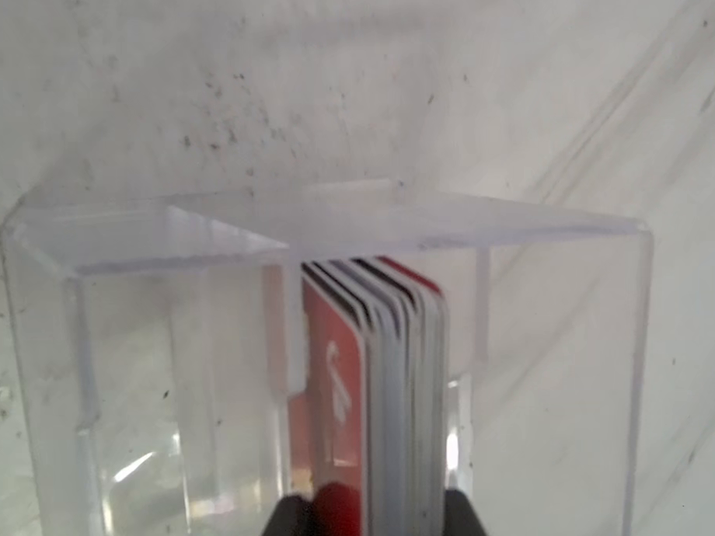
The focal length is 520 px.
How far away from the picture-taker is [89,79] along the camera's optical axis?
0.114m

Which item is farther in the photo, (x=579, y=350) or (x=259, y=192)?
(x=579, y=350)

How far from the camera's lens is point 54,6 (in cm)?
10.8

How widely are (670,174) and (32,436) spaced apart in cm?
21.0

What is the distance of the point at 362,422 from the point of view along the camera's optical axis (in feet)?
0.238

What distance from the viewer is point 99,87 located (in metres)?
0.115

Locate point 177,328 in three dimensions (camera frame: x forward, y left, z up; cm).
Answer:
(13.2, 4.4, -1.3)

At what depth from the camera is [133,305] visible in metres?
0.127

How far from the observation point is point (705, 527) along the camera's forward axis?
0.791ft

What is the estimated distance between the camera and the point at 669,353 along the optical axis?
8.14 inches

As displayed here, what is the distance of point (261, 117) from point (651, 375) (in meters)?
0.174

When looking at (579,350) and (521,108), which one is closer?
(521,108)

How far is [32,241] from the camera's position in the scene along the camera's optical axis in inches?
4.53

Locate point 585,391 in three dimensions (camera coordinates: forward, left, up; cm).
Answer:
(19.4, -8.3, -4.1)

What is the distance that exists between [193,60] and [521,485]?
0.168m

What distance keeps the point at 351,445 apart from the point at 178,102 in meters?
0.086

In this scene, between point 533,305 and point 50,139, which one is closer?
point 50,139

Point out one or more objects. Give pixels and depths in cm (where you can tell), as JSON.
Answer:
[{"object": "credit cards", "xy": [381, 349], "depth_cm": 7.1}, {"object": "clear acrylic box", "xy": [50, 414]}]
